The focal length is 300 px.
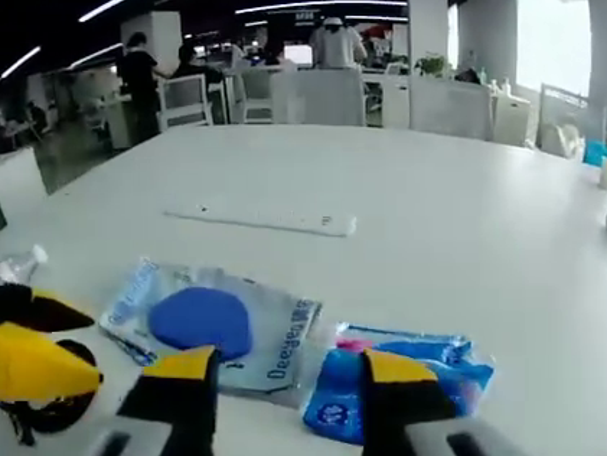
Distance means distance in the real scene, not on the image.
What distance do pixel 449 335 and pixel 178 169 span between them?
63.2 centimetres

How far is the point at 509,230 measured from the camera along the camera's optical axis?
1.293 ft

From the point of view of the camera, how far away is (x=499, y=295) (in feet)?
0.945

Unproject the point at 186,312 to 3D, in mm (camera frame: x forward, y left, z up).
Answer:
(271, 112, -83)

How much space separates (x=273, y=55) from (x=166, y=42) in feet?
12.193

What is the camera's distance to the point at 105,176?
662mm

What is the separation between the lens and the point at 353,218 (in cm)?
43.7

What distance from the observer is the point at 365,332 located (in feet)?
0.868

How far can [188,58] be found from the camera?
2.473 meters

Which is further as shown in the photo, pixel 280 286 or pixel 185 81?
pixel 185 81

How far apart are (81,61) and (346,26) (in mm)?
4980

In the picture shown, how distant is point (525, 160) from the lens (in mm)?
670

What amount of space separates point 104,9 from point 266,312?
225.31 inches

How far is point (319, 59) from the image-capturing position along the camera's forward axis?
2379mm

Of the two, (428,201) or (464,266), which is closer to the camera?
(464,266)

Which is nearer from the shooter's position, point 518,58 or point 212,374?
point 212,374

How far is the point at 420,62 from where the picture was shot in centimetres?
286.2

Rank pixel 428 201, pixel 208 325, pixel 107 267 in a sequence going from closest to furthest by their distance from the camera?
pixel 208 325 < pixel 107 267 < pixel 428 201

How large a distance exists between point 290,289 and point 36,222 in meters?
0.583

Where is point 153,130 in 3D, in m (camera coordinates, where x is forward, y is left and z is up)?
(3.108, 1.749, 1.143)

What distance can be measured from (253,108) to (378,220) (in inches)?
91.03

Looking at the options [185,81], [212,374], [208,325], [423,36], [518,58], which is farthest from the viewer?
[423,36]

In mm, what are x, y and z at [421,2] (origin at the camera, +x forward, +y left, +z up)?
(3894, -2146, 3897)
